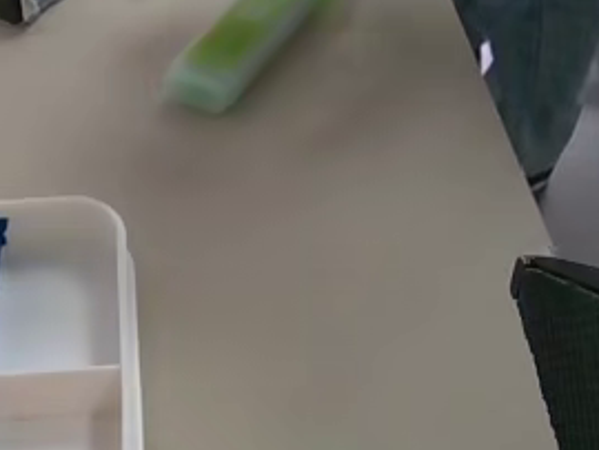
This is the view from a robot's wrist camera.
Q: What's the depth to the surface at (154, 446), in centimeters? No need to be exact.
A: Somewhere near 22 centimeters.
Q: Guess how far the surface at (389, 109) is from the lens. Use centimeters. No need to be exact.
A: Estimated at 33 centimeters.
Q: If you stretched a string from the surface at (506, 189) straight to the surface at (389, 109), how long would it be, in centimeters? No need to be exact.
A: Approximately 5 centimeters.
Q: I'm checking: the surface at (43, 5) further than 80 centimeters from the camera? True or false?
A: false
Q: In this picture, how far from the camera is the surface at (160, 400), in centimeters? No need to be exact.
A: It's 23 centimeters away.
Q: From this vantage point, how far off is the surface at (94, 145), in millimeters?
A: Estimated at 300 millimeters.
